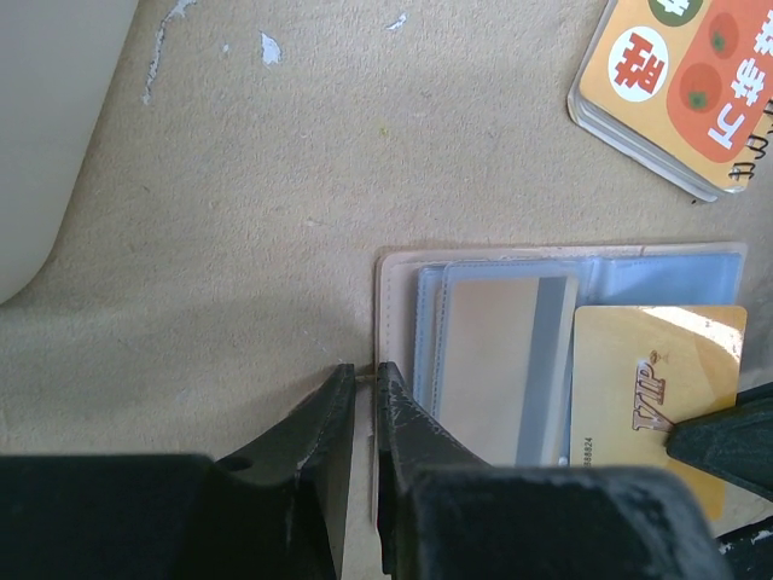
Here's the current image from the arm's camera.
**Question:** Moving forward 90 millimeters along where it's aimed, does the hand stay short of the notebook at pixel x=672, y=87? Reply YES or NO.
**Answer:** NO

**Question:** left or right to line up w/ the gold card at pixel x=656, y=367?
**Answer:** right

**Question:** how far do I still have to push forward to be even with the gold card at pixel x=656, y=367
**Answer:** 10 millimeters

